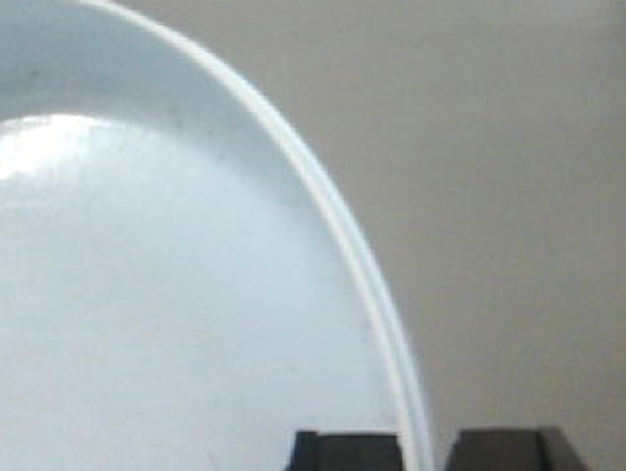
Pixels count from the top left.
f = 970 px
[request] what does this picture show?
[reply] it's a close-up of part of a pale, shiny round dish on a plain greyish-brown surface, with dark gripper tips at the bottom edge.
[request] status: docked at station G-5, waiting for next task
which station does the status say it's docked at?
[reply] it's docked at station G-5.
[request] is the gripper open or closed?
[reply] open, at least partly
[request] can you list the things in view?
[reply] a pale round dish with a raised rim, a plain greyish-brown surface and two dark gripper fingertips.
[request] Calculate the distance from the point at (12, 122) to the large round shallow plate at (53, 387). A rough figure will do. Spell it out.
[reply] Five centimetres
